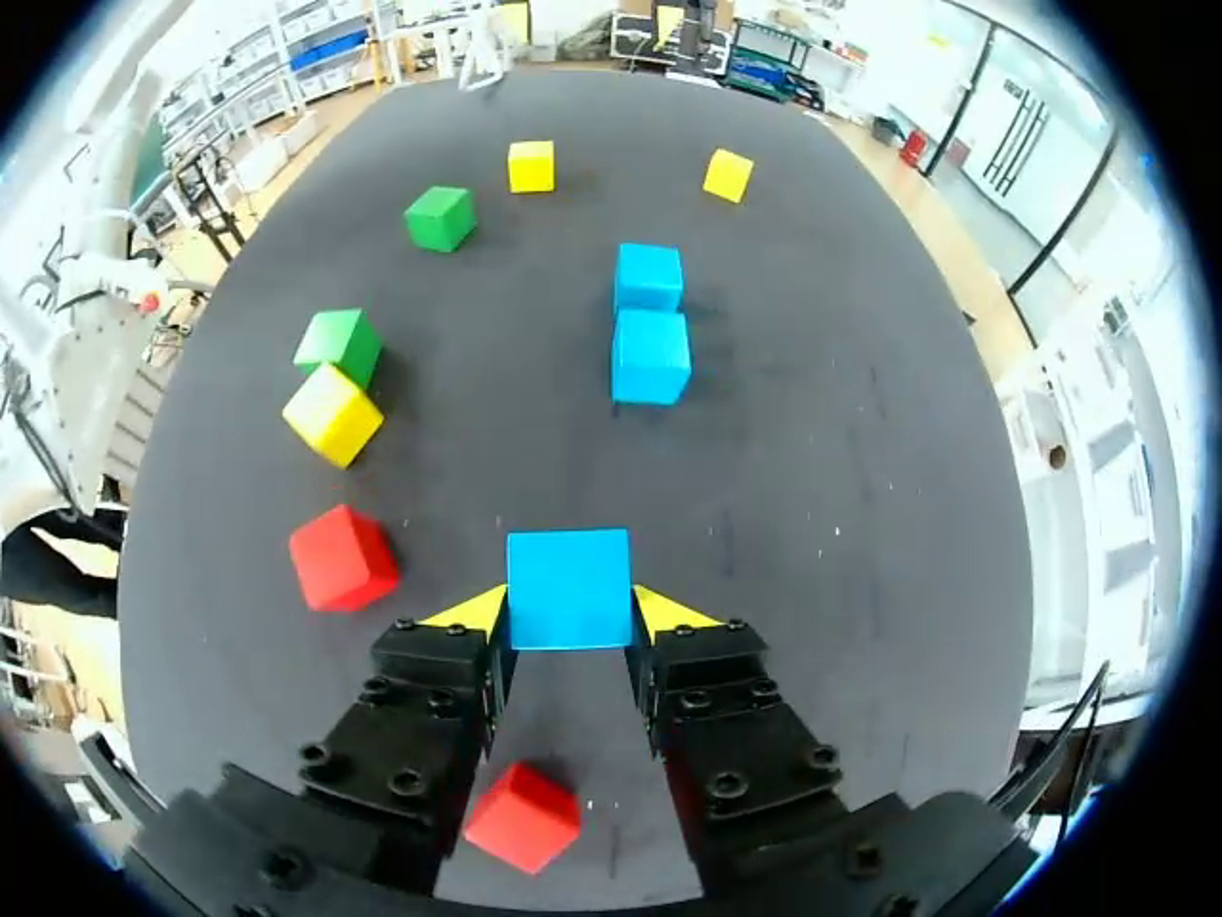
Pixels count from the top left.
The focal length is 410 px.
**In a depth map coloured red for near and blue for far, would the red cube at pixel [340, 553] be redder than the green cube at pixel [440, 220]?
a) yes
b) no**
a)

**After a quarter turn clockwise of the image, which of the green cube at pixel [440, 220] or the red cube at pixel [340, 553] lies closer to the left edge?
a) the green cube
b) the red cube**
b)

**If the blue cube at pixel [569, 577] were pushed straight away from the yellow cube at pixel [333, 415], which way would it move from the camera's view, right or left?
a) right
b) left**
a)

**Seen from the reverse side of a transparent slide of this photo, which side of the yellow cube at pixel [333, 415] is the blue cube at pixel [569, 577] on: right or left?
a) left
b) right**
a)

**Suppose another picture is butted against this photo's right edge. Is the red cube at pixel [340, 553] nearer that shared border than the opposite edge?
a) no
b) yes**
a)

